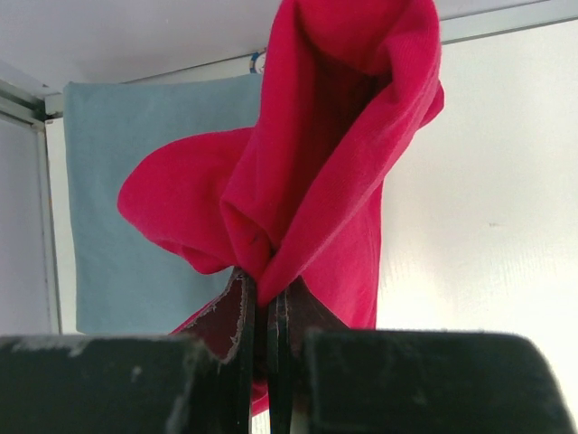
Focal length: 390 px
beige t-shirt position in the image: Not in frame
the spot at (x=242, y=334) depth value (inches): 3.0
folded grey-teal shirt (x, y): (x=97, y=201)
